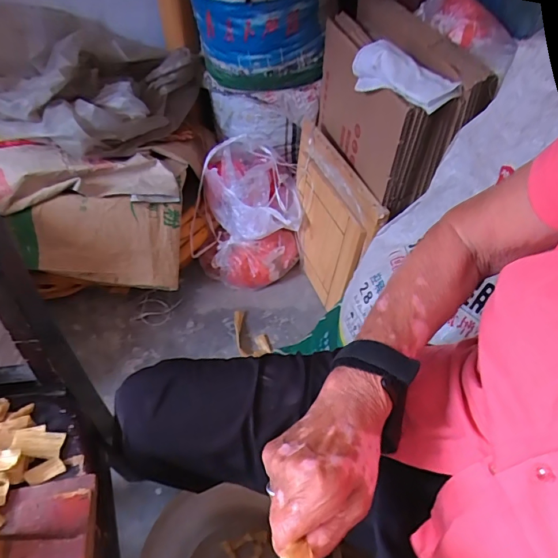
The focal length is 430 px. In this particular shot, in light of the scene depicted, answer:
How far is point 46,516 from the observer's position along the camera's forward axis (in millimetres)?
395

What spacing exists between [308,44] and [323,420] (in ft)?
3.048

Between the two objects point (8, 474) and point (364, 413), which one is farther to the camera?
point (8, 474)

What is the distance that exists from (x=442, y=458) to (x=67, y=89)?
966 mm

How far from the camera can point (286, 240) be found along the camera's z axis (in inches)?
43.70

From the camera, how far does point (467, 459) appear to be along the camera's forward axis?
0.322m

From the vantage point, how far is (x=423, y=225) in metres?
0.751

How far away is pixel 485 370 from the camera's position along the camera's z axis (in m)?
0.332

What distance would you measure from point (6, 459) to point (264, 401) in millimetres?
267

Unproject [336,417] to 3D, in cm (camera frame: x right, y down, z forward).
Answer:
(4.3, 10.2, 31.7)

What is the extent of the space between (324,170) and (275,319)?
375mm

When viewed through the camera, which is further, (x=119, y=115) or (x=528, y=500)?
(x=119, y=115)

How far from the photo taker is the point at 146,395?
42.9 centimetres

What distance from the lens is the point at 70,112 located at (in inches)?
35.00

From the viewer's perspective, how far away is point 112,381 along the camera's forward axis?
95.2 cm

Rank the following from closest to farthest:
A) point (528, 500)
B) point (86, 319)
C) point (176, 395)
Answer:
point (528, 500)
point (176, 395)
point (86, 319)

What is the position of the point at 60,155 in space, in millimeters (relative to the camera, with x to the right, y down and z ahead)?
(-485, -274, 958)

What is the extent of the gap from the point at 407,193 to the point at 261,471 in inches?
23.62

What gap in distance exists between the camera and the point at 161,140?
1.023m

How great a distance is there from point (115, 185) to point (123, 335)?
0.356m

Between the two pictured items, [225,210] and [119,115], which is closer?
[119,115]

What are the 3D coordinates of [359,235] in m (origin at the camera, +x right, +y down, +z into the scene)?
(0.164, -0.088, 0.874)

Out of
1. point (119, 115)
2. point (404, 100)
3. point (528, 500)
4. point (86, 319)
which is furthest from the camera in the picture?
point (86, 319)
